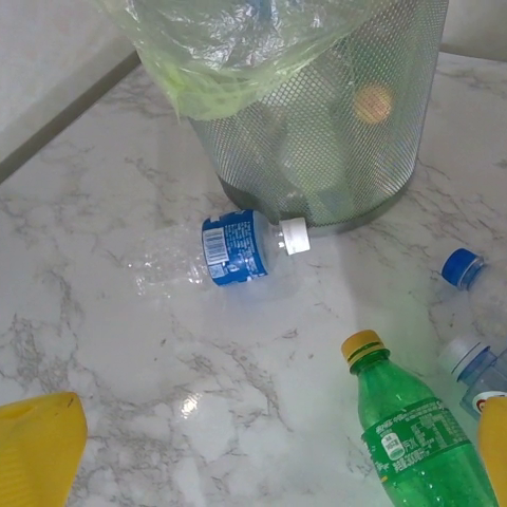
**Question:** If this photo were rotated 360 degrees, which side would the green bottle at pixel x=417, y=433 be on, right or left?
**Answer:** right

**Question:** If only the right half of the picture were blacked out, would the green bottle at pixel x=417, y=433 be mostly blacked out too?
**Answer:** yes

**Question:** The bin at pixel x=364, y=137 would vanish from the frame earliest under a pan in which direction, left or right?
**Answer:** left

